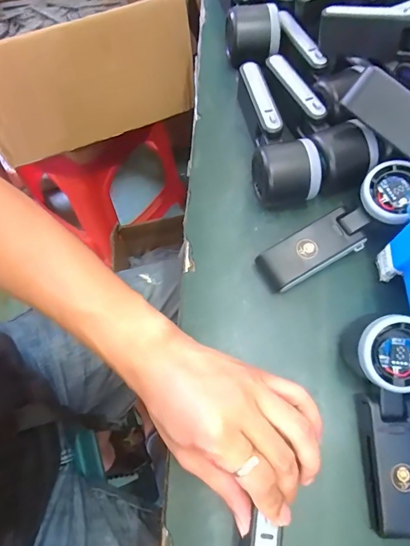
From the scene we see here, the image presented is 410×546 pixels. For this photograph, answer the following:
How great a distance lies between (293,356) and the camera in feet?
1.167

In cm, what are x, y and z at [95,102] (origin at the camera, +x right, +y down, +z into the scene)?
(-16.3, -25.3, 57.6)

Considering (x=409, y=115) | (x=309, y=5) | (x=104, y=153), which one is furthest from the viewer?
(x=104, y=153)

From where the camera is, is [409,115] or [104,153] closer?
[409,115]

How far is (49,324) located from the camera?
1.787 feet

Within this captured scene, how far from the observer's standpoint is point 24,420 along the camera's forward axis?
1.405 feet

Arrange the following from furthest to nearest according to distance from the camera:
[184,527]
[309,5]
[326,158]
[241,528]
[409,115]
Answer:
[309,5]
[326,158]
[409,115]
[184,527]
[241,528]

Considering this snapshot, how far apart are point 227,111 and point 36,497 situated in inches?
19.04

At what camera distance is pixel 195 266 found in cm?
38.1

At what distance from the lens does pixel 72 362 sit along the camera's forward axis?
1.746ft

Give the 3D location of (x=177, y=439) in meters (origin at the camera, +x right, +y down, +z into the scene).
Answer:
(-0.018, 0.112, 0.261)

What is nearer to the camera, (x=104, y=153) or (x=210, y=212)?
(x=210, y=212)

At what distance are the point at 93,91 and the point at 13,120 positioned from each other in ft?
0.425

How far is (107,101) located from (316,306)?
0.439m

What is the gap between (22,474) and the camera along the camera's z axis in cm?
41.6

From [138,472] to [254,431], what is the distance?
0.689m

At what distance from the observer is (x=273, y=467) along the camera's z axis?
24.7cm

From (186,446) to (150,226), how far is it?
2.429ft

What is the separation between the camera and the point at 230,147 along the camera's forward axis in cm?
42.4

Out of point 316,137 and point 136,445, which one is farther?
point 136,445

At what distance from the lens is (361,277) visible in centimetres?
37.6

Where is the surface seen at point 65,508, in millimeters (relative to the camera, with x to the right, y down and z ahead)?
(-169, 285, 469)

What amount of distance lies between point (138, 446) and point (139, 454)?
0.057 ft
